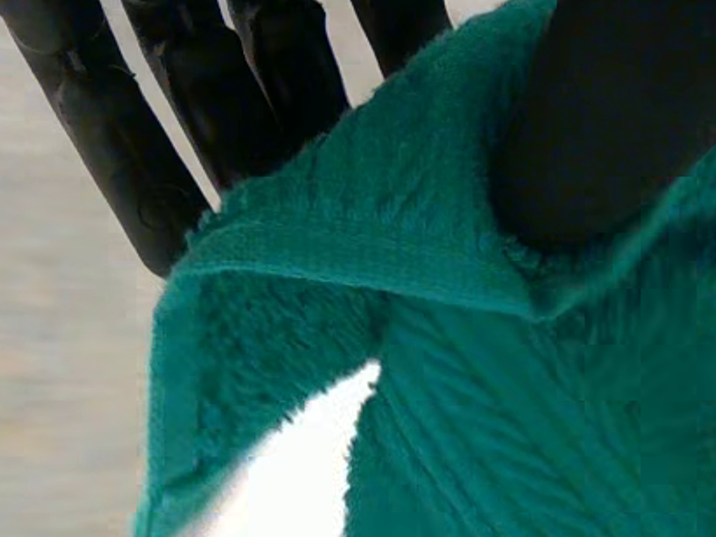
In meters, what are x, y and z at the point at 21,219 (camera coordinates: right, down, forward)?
(-0.239, -0.035, 0.489)

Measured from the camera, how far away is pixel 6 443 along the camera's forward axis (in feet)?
1.53

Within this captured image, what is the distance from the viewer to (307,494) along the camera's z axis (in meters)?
0.44

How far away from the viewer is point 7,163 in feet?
1.60

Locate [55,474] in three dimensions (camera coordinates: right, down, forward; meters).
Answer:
(-0.212, 0.145, 0.480)

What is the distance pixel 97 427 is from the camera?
19.50 inches

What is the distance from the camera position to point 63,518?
0.48 meters

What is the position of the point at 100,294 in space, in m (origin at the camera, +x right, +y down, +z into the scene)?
(-0.190, 0.019, 0.508)

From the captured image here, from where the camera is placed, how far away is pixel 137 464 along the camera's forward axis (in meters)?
0.51

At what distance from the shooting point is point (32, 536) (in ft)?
1.54

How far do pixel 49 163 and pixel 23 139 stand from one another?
24mm

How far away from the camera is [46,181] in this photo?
50.0 cm

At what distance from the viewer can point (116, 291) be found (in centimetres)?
51.3
